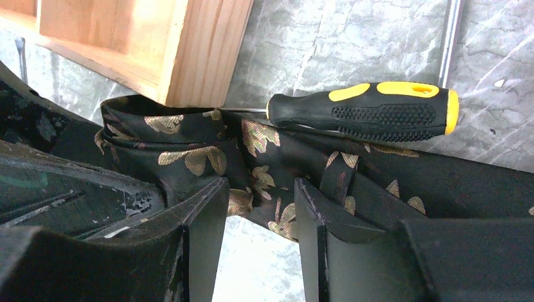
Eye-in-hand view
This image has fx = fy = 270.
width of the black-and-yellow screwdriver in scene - 0.024 m.
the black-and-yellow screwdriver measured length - 0.083 m.
